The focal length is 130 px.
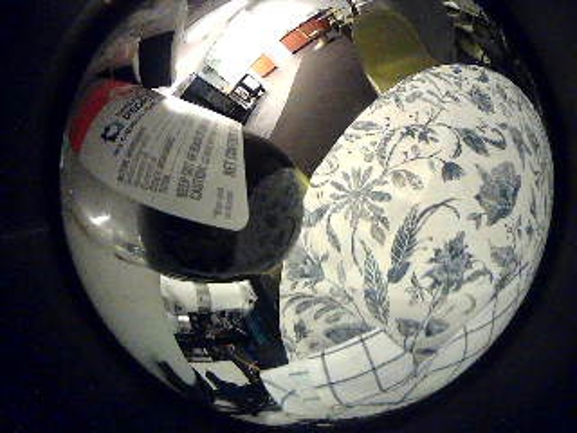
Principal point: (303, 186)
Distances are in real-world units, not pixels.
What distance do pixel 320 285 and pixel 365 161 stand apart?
0.219 m

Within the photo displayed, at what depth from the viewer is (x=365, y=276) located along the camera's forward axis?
6.11 inches

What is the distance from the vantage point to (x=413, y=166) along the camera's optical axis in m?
0.168

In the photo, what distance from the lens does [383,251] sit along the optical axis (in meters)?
0.156

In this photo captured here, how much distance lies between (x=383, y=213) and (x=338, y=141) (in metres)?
0.165

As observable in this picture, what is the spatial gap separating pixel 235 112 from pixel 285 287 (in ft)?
12.813

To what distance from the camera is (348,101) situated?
1.417 m

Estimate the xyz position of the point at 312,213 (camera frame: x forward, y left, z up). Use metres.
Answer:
(0.246, -0.010, -0.061)

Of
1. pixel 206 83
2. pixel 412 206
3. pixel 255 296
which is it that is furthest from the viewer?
pixel 206 83

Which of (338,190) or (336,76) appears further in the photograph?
(336,76)

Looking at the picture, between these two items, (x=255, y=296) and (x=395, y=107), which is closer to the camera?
(x=395, y=107)

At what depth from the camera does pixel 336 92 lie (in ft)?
5.278

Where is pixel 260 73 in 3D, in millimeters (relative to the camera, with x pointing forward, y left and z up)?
(3874, 1666, 3809)

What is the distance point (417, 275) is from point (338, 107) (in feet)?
5.610

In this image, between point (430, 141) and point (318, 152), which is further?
point (318, 152)

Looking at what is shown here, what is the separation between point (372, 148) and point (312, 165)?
3.887ft

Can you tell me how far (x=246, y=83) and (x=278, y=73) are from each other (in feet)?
3.982

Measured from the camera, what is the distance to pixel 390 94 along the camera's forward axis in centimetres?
23.0

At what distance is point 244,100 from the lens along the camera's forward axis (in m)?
3.303

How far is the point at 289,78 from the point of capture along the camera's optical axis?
2.816 metres

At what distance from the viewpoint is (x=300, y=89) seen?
2.247 meters

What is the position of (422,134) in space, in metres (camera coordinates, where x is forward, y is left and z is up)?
(0.170, -0.186, 0.074)

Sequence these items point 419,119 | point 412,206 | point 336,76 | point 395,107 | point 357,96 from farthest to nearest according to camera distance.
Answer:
point 336,76 → point 357,96 → point 395,107 → point 419,119 → point 412,206
